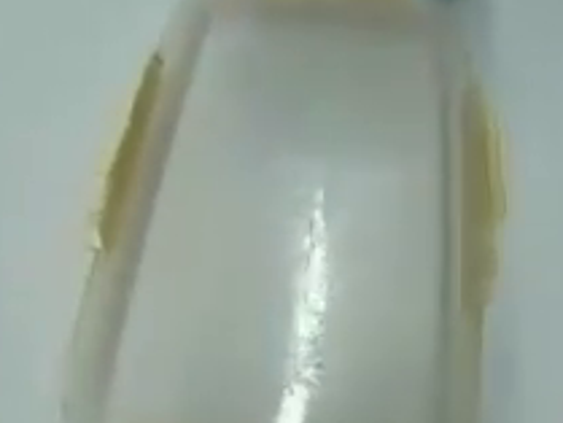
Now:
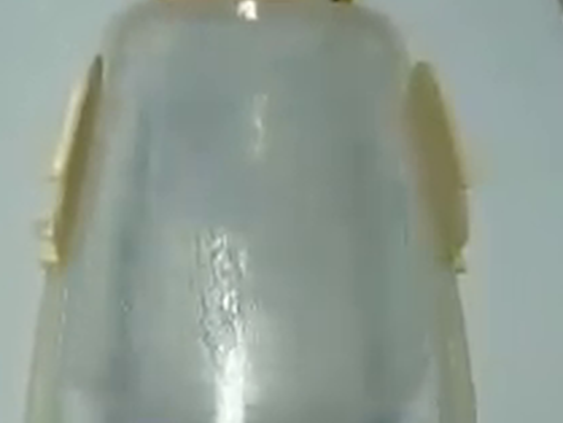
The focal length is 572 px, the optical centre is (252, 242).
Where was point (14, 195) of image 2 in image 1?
out of view
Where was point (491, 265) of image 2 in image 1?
out of view
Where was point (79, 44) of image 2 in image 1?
out of view
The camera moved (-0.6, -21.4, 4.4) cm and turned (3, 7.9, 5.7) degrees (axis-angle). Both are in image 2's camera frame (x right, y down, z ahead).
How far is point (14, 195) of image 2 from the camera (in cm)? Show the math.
Match in image 1: out of view, so can't triangulate
Depth by eye ≈ 25.6 cm
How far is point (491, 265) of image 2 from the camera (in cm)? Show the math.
Match in image 1: out of view, so can't triangulate
Depth by eye ≈ 24.1 cm
